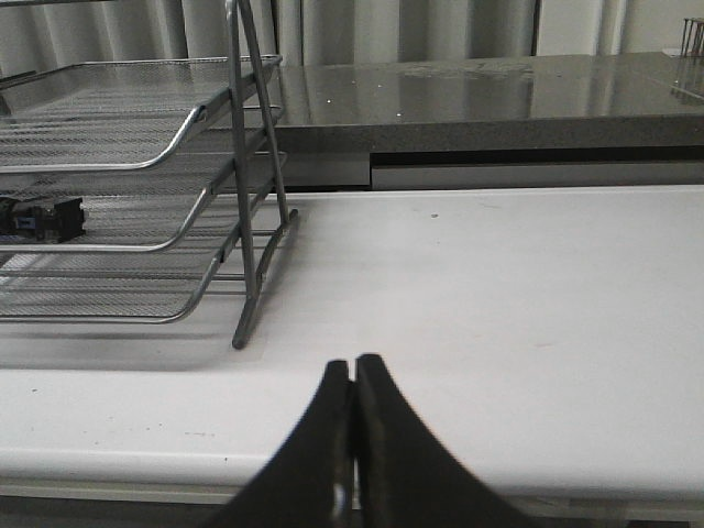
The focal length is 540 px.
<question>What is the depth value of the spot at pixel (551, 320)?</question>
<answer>Approx. 460 mm.</answer>
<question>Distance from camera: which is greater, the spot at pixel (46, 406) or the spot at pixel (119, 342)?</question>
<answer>The spot at pixel (119, 342).</answer>
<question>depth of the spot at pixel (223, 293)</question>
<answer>Approx. 525 mm.</answer>
